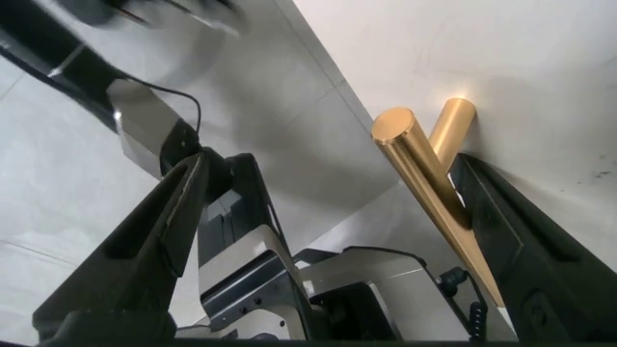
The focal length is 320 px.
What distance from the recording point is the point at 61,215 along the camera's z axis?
0.803 meters

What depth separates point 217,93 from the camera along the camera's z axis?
0.656 m

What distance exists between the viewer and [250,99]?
0.676m

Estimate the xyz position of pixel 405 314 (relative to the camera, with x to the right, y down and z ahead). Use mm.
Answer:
(222, 322, 707)

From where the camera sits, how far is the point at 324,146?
78.9 centimetres

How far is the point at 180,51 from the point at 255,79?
0.149 meters

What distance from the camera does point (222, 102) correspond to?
26.49 inches

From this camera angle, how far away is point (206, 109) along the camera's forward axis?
2.247ft

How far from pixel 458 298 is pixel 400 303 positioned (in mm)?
126

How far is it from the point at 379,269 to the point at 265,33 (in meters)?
0.605

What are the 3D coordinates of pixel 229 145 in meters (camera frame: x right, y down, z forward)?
(-0.183, -0.064, 0.753)

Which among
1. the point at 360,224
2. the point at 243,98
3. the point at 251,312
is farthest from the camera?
the point at 360,224

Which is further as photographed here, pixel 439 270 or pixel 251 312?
pixel 439 270

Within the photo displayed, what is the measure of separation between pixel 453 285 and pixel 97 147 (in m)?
0.849

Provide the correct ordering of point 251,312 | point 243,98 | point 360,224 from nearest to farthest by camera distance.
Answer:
point 251,312 → point 243,98 → point 360,224

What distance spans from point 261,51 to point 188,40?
13.5 centimetres

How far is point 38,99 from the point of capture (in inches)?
24.66

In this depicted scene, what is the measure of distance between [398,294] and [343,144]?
38.4 cm

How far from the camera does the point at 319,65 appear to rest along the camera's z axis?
646 mm

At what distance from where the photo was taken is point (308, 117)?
2.383 feet

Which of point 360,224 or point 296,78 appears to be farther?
point 360,224

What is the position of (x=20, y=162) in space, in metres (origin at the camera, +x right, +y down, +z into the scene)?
(-0.635, -0.020, 0.697)

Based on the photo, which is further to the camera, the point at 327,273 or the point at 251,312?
the point at 327,273
